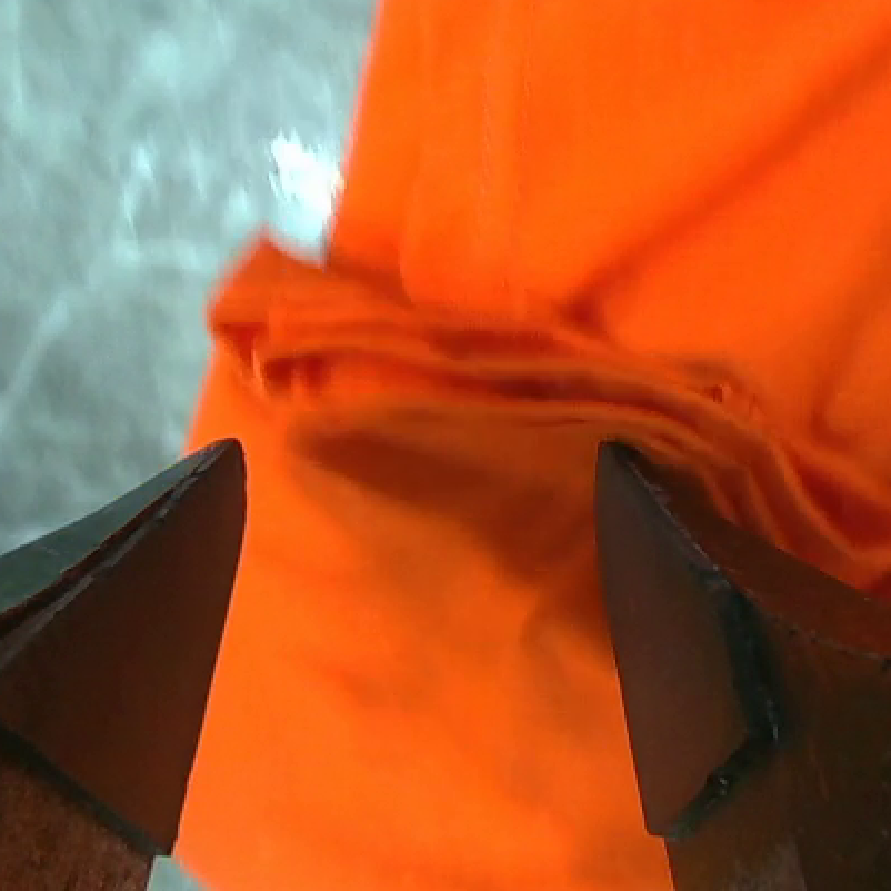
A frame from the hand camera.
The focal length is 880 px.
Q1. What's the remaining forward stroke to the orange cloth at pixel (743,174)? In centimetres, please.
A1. 1.5

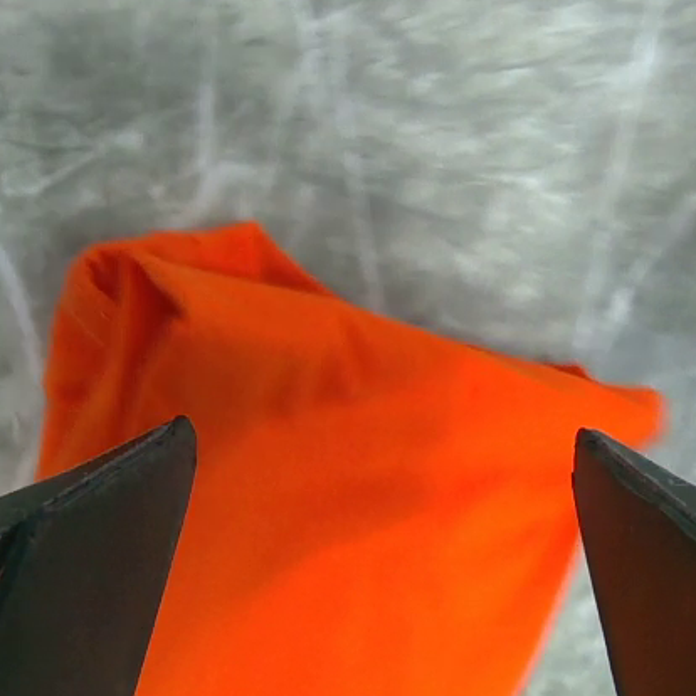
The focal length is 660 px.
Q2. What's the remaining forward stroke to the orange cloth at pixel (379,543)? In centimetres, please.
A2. 1.8

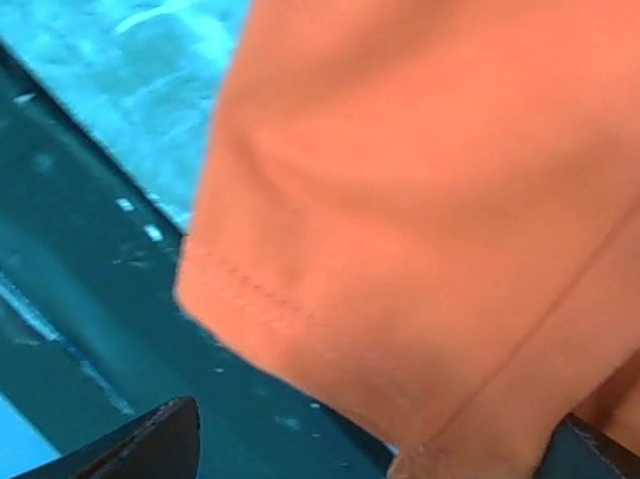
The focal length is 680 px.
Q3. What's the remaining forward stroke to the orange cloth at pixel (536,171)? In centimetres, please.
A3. 1.6

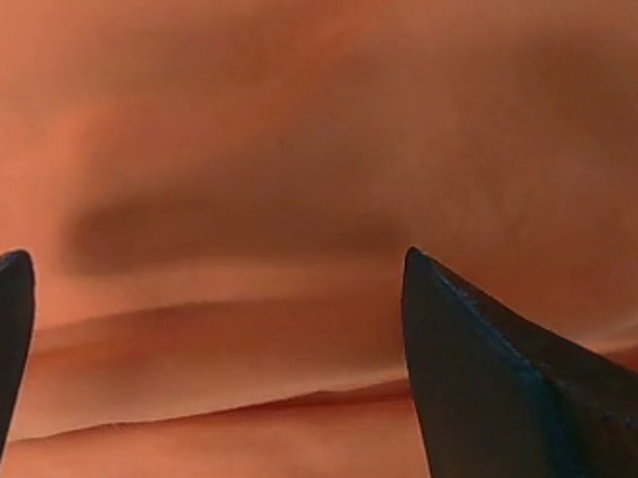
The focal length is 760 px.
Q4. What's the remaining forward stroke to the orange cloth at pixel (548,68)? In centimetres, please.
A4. 2.3

